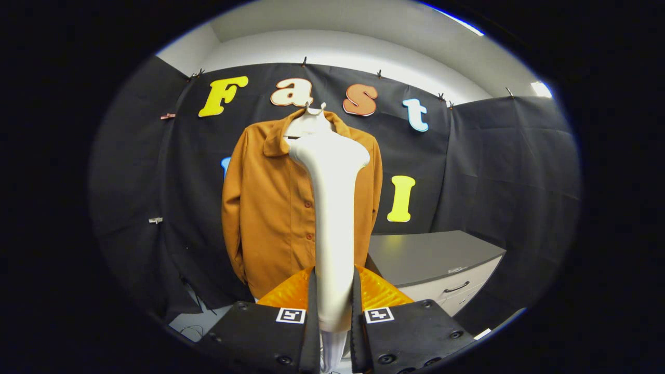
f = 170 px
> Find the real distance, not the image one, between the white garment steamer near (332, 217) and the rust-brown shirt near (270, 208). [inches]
I get 13.1 inches.
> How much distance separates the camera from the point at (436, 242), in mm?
Roughly 527 millimeters.
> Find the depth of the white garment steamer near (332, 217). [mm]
About 120 millimeters from the camera.
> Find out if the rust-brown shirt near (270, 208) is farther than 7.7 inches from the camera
Yes
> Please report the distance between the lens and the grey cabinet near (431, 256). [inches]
The grey cabinet near (431, 256) sits about 16.4 inches away.
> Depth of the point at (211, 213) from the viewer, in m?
Its depth is about 0.689 meters.
